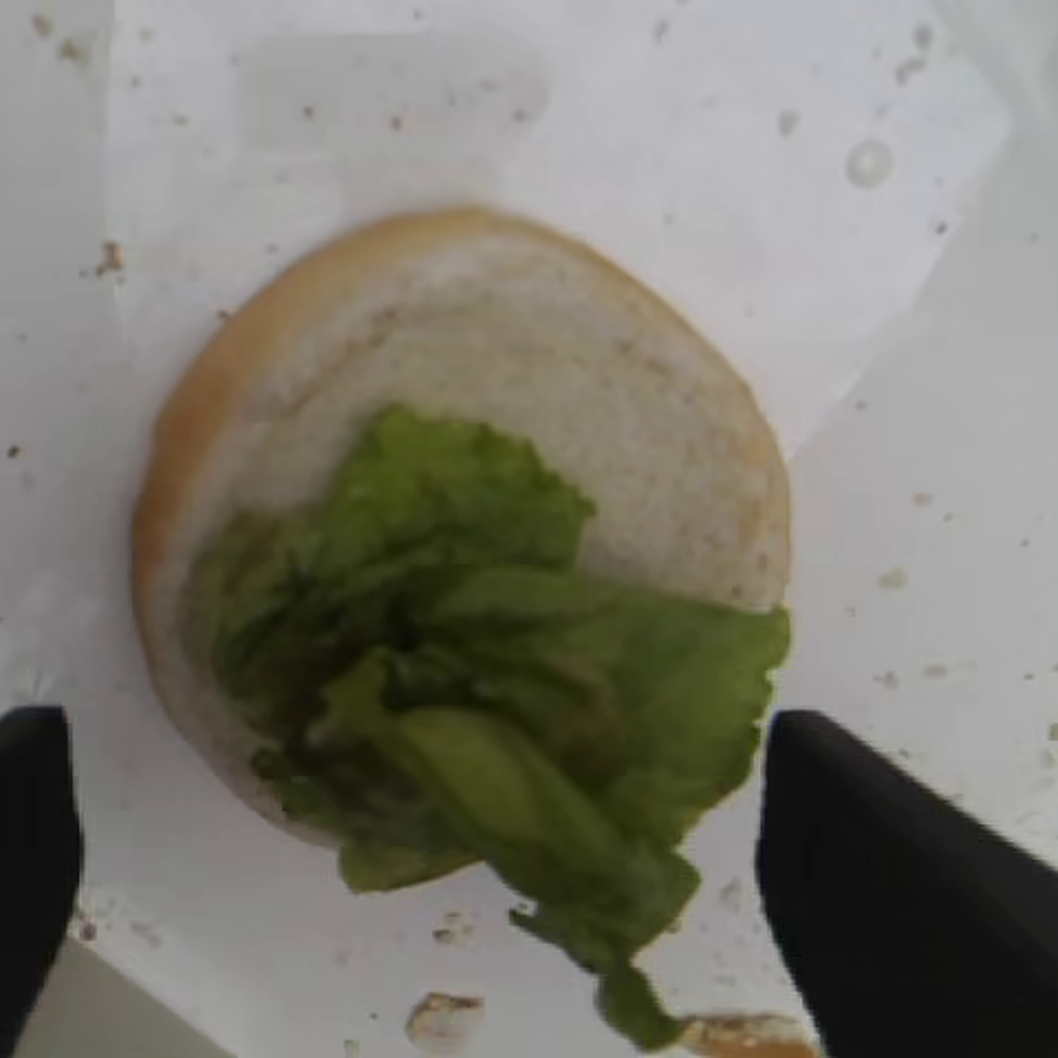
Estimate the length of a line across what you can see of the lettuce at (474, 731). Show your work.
Actual size ≈ 5.5 cm
Endpoints: (388, 888), (579, 542)
Size in pixels = sqrt((579 - 388)^2 + (888 - 542)^2) = 395 px
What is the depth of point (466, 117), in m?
0.14
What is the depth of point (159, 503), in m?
0.14
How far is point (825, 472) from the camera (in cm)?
15.5
